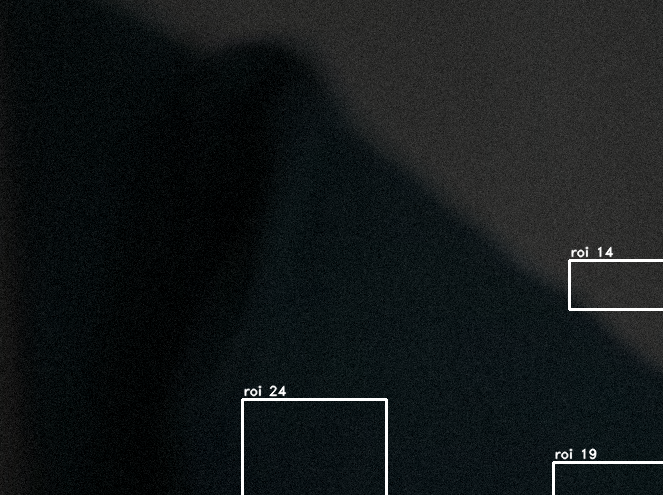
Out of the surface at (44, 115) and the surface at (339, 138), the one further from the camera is the surface at (339, 138).
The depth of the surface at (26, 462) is 241 millimeters.
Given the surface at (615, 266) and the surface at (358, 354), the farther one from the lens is the surface at (615, 266).
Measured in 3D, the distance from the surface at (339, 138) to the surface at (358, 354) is 61 millimeters.
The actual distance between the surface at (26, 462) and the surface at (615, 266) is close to 422 millimeters.
